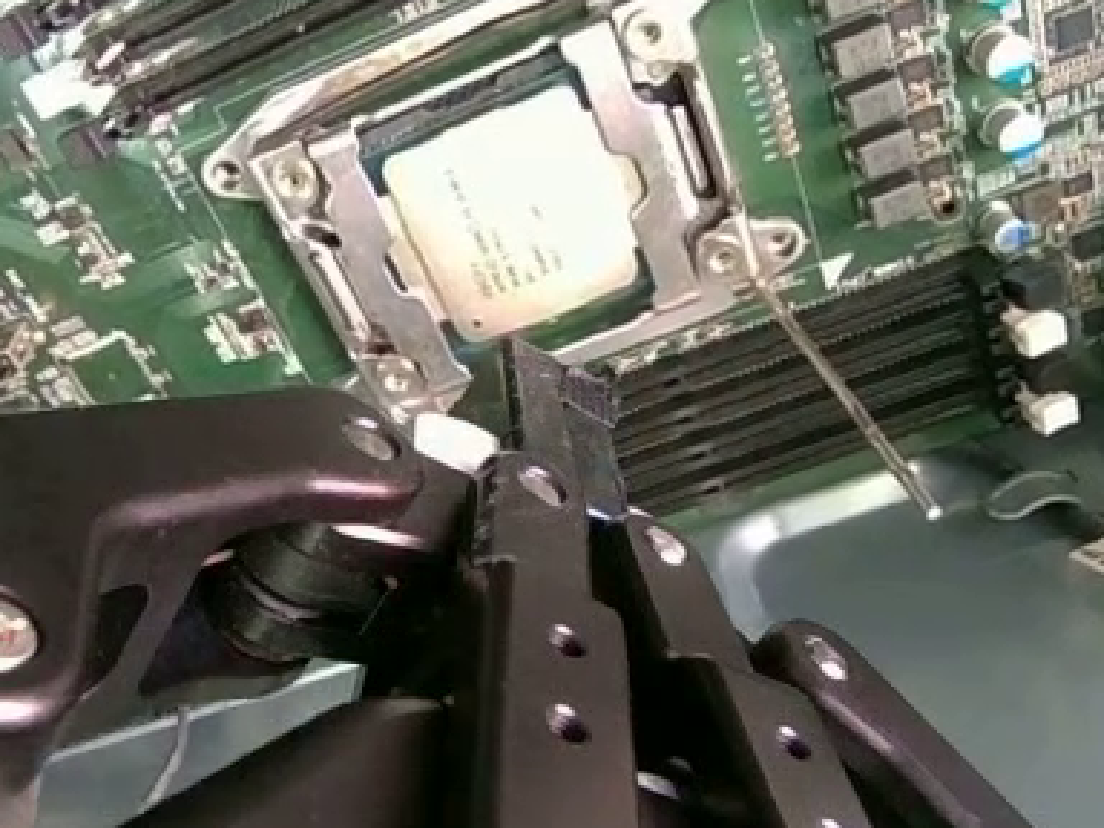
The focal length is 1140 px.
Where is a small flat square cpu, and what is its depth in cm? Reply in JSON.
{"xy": [513, 219], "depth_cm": 21.5}
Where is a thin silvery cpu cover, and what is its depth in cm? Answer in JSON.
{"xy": [346, 222], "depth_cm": 21.6}
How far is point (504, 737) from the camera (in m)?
0.082
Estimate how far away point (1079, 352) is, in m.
0.241
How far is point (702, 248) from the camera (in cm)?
22.2
